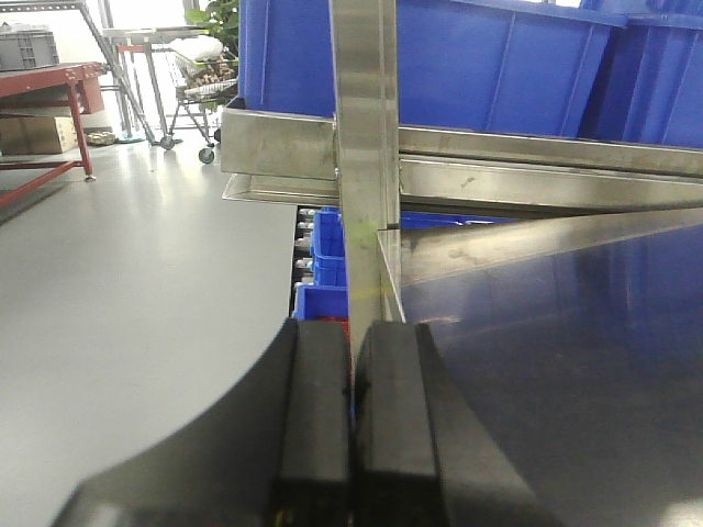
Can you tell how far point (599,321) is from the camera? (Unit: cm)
Around 38.0 centimeters.
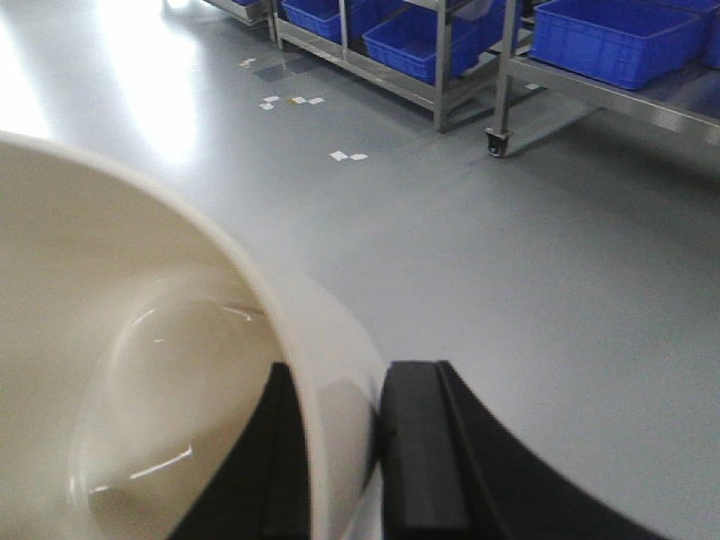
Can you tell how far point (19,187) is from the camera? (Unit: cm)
Around 13.6 centimeters.
